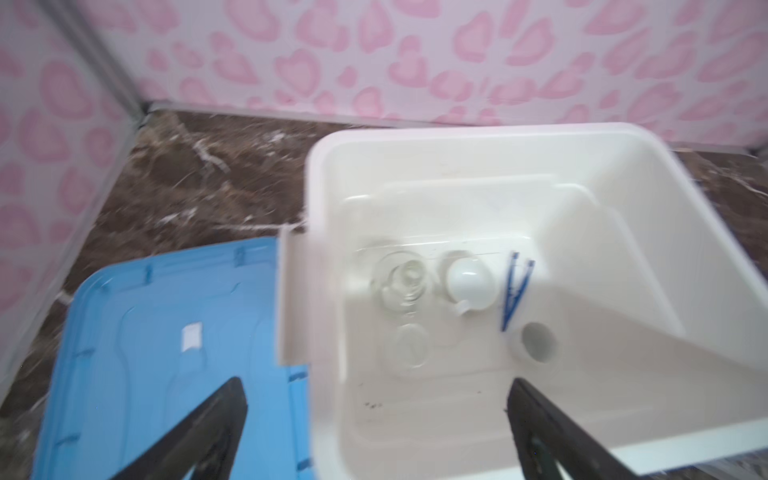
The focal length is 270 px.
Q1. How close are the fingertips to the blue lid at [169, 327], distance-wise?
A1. 32.3 cm

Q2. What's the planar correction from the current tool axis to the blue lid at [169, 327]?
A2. left 23.3 cm, down 13.6 cm

